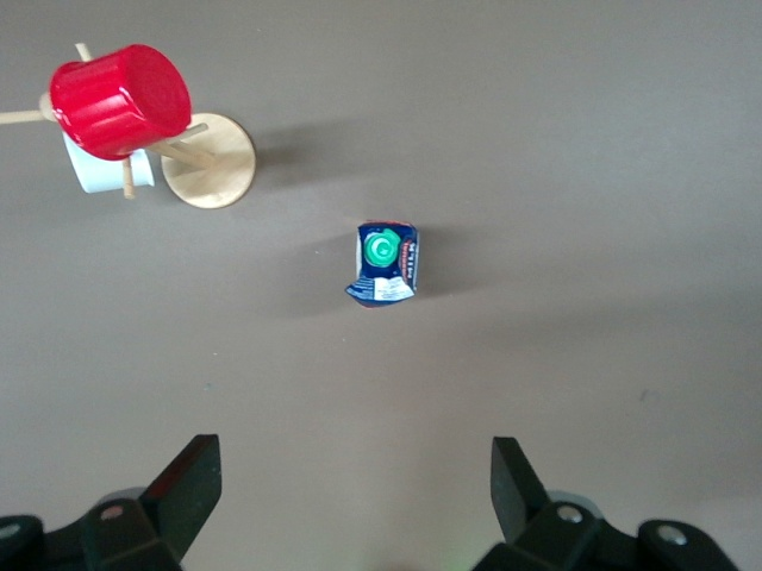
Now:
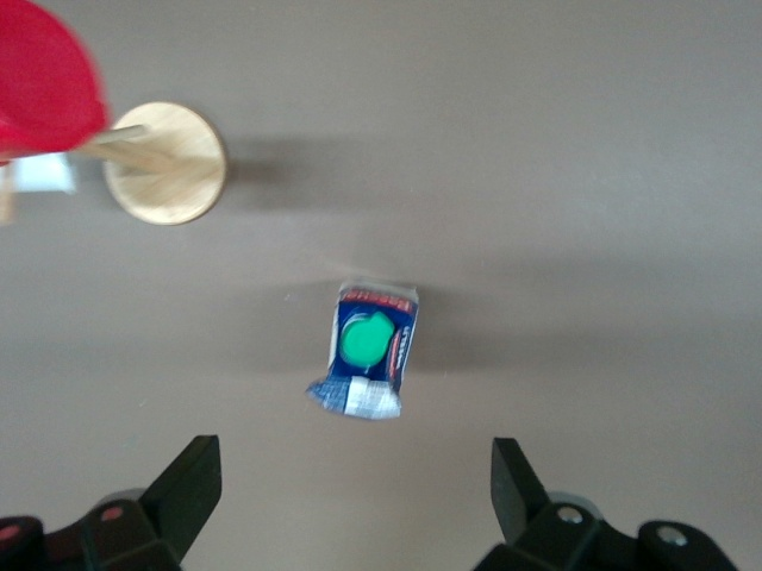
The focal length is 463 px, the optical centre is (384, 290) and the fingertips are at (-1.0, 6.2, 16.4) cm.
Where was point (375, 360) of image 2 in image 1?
[391, 260]
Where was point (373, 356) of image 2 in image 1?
[388, 258]
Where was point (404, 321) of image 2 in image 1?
[407, 233]
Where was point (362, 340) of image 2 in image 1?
[379, 248]
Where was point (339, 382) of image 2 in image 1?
[367, 281]
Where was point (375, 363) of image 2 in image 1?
[391, 262]
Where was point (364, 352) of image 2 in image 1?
[382, 256]
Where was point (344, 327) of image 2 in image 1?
[365, 241]
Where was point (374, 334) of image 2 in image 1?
[387, 242]
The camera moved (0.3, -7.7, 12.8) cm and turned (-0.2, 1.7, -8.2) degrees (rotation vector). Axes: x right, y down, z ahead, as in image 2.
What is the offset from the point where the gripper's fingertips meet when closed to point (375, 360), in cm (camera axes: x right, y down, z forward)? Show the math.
In image 1: (391, 260)
Lens distortion: small
Corrected for the turn = (391, 260) rotated by (0.2, -1.7, 8.2) degrees = (382, 259)
Parallax in y = 259 - 360 = -101 px
Pixels from centre = 259 - 290 = -31 px
Depth = (focal length × move down - pixels from centre × move ahead) / parallax = (463 × (-7.7) - (-31) × 12.8) / (-101) = (-3565.1 - (-396.8)) / (-101) = -3168.3 / (-101) = 31.4 cm
Right of the camera = (x - centre x) × depth / focal length = (375 - 384) × 31.4 / 463 = -0.6 cm
Down from the camera = (y - centre y) × depth / focal length = (360 - 290) × 31.4 / 463 = 4.7 cm
Offset = (right, down, depth) - fingertips = (-0.6, 4.7, 31.4) - (-1.0, 6.2, 16.4) = (0.4, -1.5, 15.0) cm
Would the fingertips close on that exact spot? no
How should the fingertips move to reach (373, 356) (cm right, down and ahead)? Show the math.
In image 1: (388, 258)
Lens distortion: small
Corrected for the turn = (388, 258) rotated by (0.2, -1.7, 8.2) degrees = (379, 256)
Parallax in y = 256 - 356 = -100 px
Pixels from centre = 256 - 290 = -34 px
Depth = (focal length × move down - pixels from centre × move ahead) / parallax = (463 × (-7.7) - (-34) × 12.8) / (-100) = (-3565.1 - (-435.2)) / (-100) = -3129.9 / (-100) = 31.3 cm
Right of the camera = (x - centre x) × depth / focal length = (373 - 384) × 31.3 / 463 = -0.7 cm
Down from the camera = (y - centre y) × depth / focal length = (356 - 290) × 31.3 / 463 = 4.5 cm
Offset = (right, down, depth) - fingertips = (-0.7, 4.5, 31.3) - (-1.0, 6.2, 16.4) = (0.3, -1.7, 14.9) cm
Would the fingertips close on that exact spot? no
